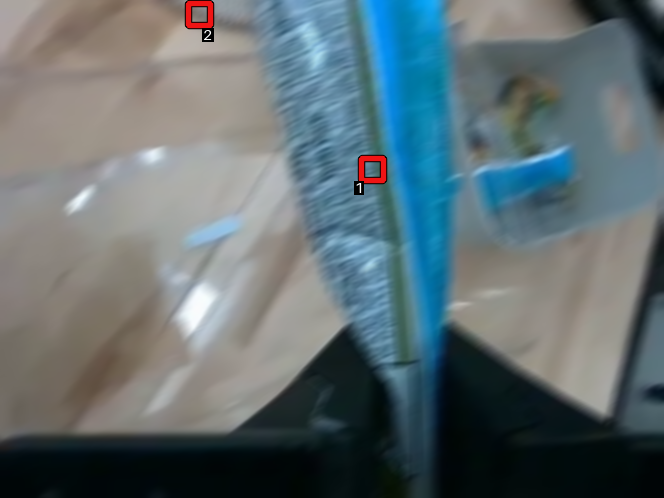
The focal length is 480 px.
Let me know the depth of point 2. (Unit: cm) Its depth is about 28.5 centimetres.
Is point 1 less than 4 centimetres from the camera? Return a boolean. false
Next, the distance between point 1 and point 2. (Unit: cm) approx 26.2 centimetres
